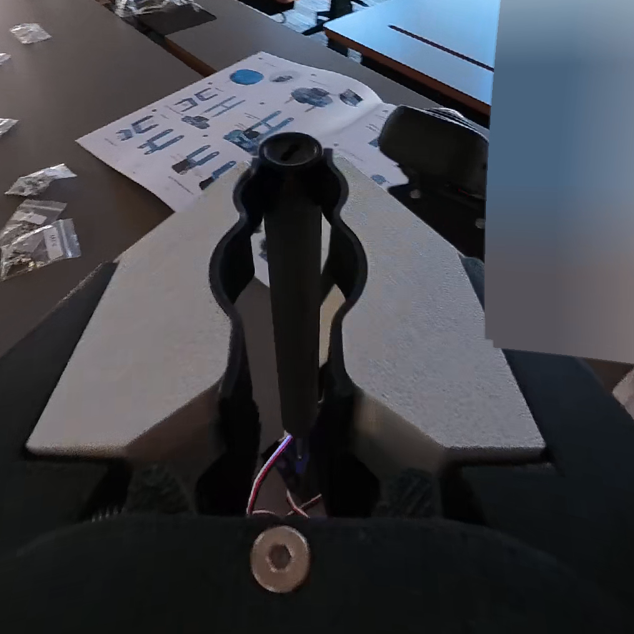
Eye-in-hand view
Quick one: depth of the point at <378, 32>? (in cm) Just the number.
150.4

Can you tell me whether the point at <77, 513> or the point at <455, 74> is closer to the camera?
point at <77, 513>

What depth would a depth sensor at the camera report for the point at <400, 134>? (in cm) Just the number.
20.5

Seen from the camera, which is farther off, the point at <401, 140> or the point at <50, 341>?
point at <401, 140>

